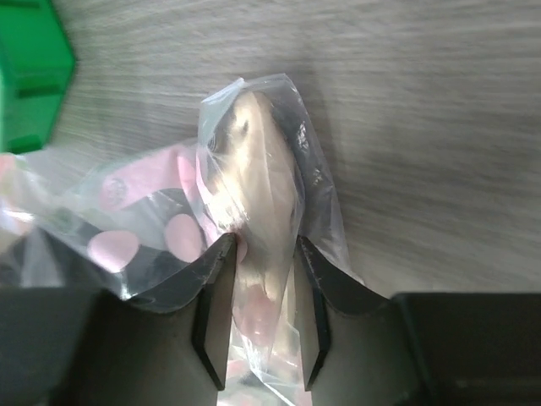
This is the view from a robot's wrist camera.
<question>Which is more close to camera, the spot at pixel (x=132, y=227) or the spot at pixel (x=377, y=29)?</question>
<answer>spot at pixel (x=377, y=29)</answer>
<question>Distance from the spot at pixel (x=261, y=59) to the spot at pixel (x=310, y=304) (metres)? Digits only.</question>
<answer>0.113</answer>
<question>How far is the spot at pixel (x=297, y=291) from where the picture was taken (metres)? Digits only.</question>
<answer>0.138</answer>
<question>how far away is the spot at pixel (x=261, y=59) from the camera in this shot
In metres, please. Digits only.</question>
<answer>0.153</answer>
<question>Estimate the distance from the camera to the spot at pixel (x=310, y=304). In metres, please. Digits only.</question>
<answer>0.093</answer>
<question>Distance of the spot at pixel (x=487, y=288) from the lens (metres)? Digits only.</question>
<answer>0.119</answer>
